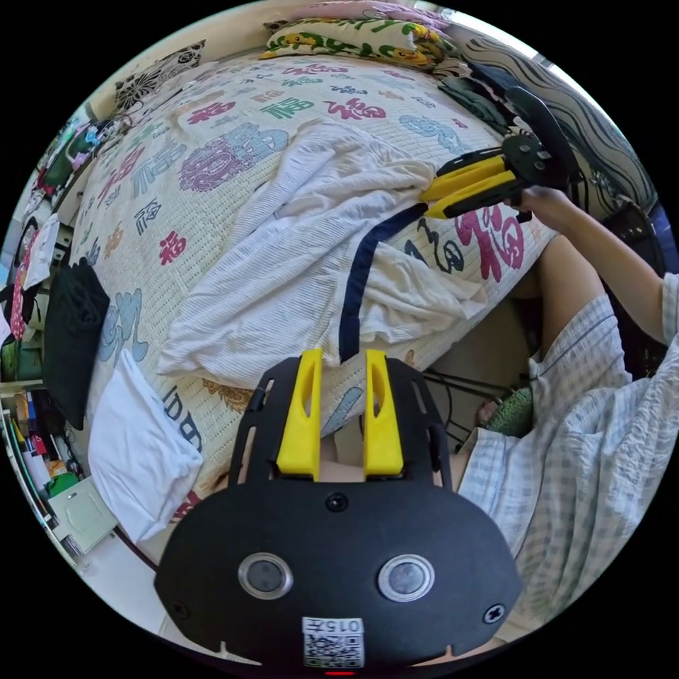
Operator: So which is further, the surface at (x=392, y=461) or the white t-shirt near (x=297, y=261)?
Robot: The white t-shirt near (x=297, y=261).
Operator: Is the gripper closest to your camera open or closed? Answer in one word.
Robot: Open
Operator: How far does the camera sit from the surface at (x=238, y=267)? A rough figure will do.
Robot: 7 inches.
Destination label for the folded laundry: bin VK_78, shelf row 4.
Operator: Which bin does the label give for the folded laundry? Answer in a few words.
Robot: Bin VK_78
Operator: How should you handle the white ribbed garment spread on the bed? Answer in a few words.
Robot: Grip its edges, smooth gently
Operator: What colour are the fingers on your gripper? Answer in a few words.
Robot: Bright yellow
